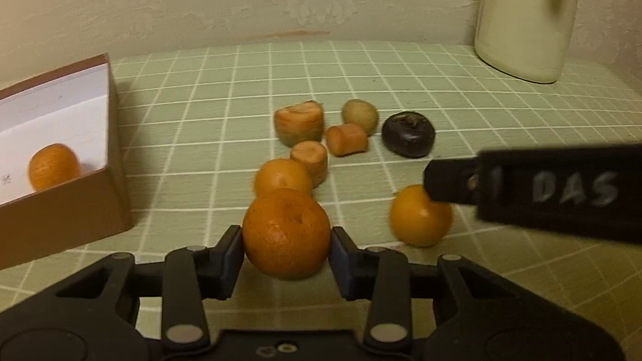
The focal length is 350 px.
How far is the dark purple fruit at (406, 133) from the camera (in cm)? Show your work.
True size ≈ 3.9 cm
Edges: (381, 128), (434, 139)
Apparent size = √((434 − 381)² + (139 − 128)²) = 54 px
Distance from the camera = focal length × true size ÷ apparent size = 350 × 3.9 ÷ 54 = 25.3 cm
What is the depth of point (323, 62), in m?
0.374
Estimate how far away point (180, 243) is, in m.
0.182
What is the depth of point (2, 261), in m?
0.151
